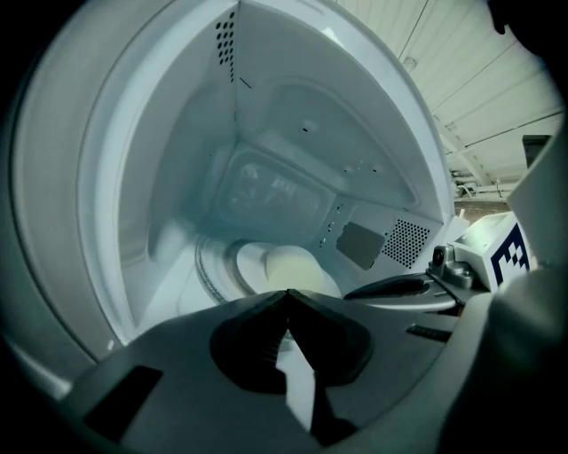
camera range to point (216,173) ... 0.23 meters
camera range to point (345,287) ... 0.24 meters
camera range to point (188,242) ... 0.15 meters
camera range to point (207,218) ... 0.24 meters
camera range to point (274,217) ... 0.33 meters
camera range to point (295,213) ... 0.35 meters
